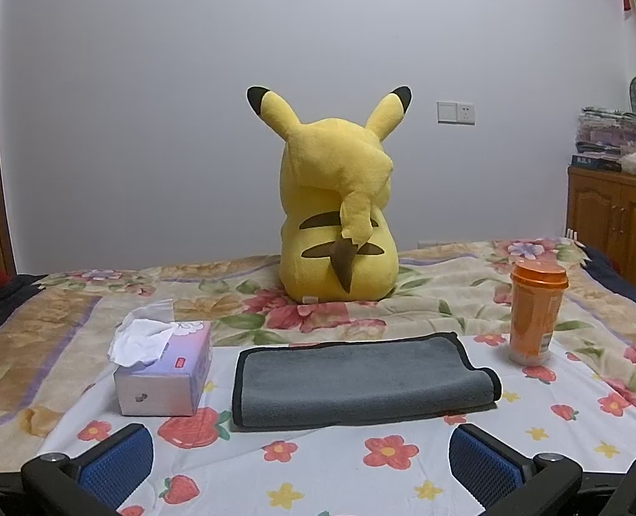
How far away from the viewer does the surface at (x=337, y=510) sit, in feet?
1.1 feet
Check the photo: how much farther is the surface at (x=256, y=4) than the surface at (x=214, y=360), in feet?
3.4 feet
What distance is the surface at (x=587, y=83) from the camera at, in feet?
6.0 feet
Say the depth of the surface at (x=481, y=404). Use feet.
1.6 feet
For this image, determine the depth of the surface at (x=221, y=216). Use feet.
6.0 feet
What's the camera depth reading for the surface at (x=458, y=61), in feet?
5.8 feet
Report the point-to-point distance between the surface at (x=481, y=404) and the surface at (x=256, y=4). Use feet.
5.7 feet
